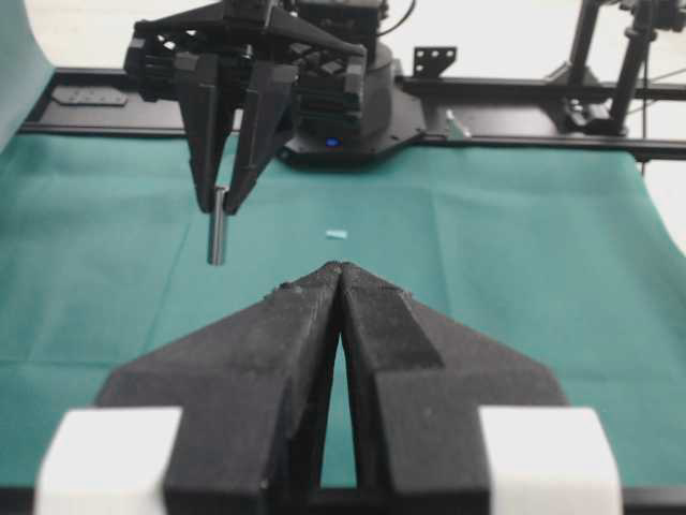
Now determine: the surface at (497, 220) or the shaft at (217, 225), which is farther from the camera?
the surface at (497, 220)
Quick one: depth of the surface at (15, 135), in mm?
about 722 millimetres
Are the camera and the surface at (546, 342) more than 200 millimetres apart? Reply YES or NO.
YES
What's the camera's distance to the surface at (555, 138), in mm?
about 768 millimetres
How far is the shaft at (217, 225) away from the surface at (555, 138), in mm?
about 540 millimetres
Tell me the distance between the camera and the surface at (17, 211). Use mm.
about 619 millimetres
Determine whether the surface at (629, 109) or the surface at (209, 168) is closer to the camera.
the surface at (209, 168)
